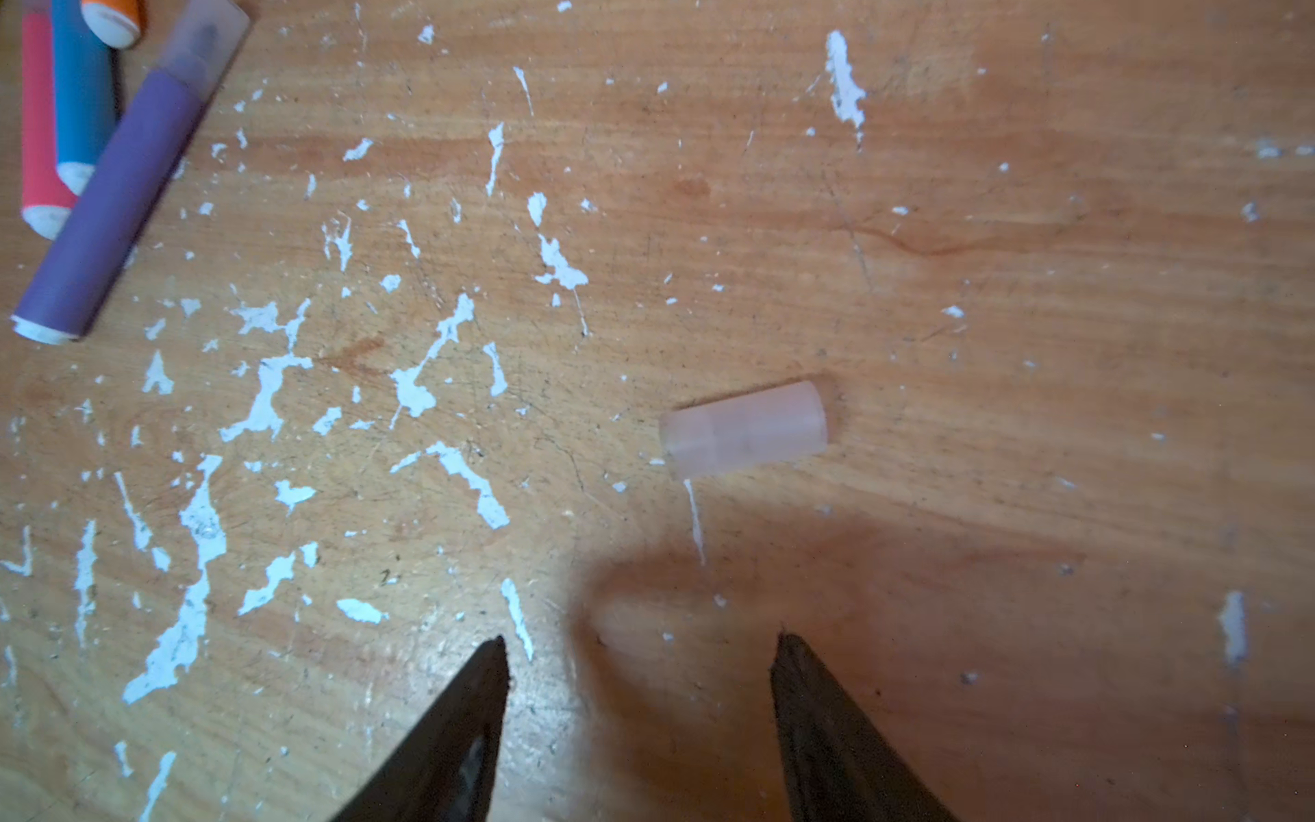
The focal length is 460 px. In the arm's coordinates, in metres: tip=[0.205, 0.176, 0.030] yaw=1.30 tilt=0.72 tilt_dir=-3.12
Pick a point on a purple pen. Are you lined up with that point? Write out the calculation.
Purple pen: at (111, 198)
Going straight down, the gripper lands at: (653, 638)
Error right in the picture ≈ -0.196 m
Error up in the picture ≈ 0.133 m
Picture right, in the arm's axes = (cos(yaw), sin(yaw)) = (cos(1.30), sin(1.30)) = (0.267, 0.964)
Picture up, in the arm's axes = (-sin(yaw), cos(yaw)) = (-0.964, 0.267)
Move = error right × picture right + error up × picture up = -0.196 × (0.267, 0.964) + 0.133 × (-0.964, 0.267) = (-0.181, -0.153) m
New position = tip + move = (0.205, 0.176) + (-0.181, -0.153) = (0.024, 0.023) m
Distance to move = √((-0.181)² + (-0.153)²) = 0.237 m
Lined up (within 0.02 m)? 0.237 ≥ 0.02, so no
